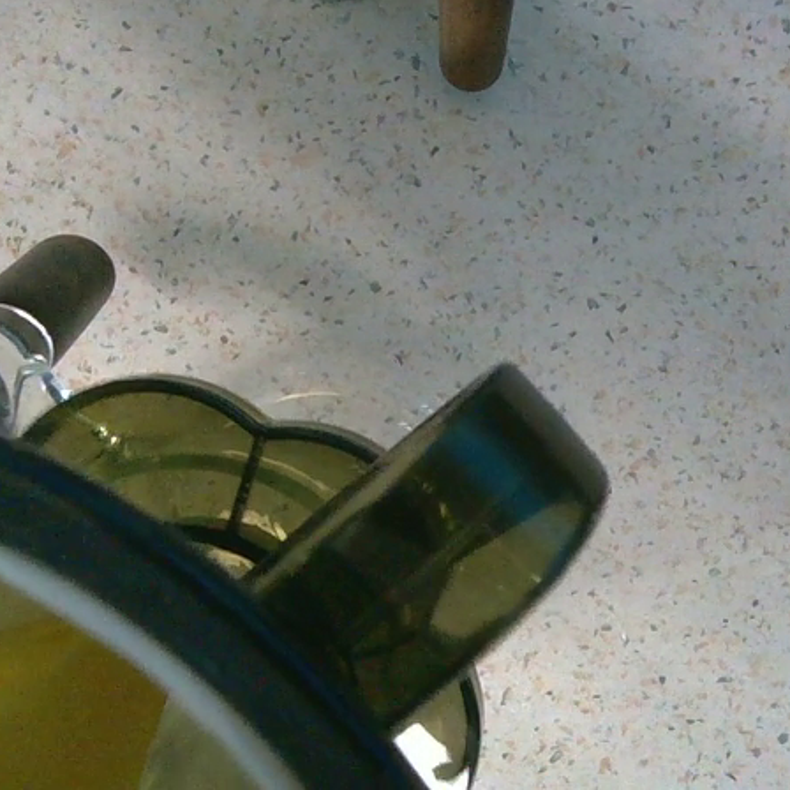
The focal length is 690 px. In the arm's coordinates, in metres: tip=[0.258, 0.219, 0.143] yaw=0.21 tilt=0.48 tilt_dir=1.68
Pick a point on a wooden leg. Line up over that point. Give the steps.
Wooden leg: at (478, 14)
Going straight down, the gripper lands at: (463, 487)
Gap right in the image ≈ 0.005 m
Gap up in the image ≈ 0.127 m
Image right, in the arm's axes = (cos(yaw), sin(yaw)) = (cos(0.21), sin(0.21)) = (0.978, 0.208)
Image up, in the arm's axes = (-sin(yaw), cos(yaw)) = (-0.208, 0.978)
Move = gap right × image right + gap up × image up = 0.005 × (0.978, 0.208) + 0.127 × (-0.208, 0.978) = (-0.022, 0.125) m
Goal = tip + move = (0.258, 0.219) + (-0.022, 0.125) = (0.236, 0.344) m
Length of the move = √((-0.022)² + 0.125²) = 0.127 m
Lined up before moving (within 0.02 m)? 0.127 ≥ 0.02, so no
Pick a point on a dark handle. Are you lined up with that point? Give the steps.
Dark handle: at (43, 288)
Going straight down, the gripper lands at: (463, 487)
Gap right in the image ≈ -0.091 m
Gap up in the image ≈ 0.055 m
Image right, in the arm's axes = (cos(yaw), sin(yaw)) = (cos(0.21), sin(0.21)) = (0.978, 0.208)
Image up, in the arm's axes = (-sin(yaw), cos(yaw)) = (-0.208, 0.978)
Move = gap right × image right + gap up × image up = -0.091 × (0.978, 0.208) + 0.055 × (-0.208, 0.978) = (-0.100, 0.035) m
Goal = tip + move = (0.258, 0.219) + (-0.100, 0.035) = (0.158, 0.254) m
Length of the move = √((-0.100)² + 0.035²) = 0.106 m
Lined up (within 0.02 m)? 0.106 ≥ 0.02, so no
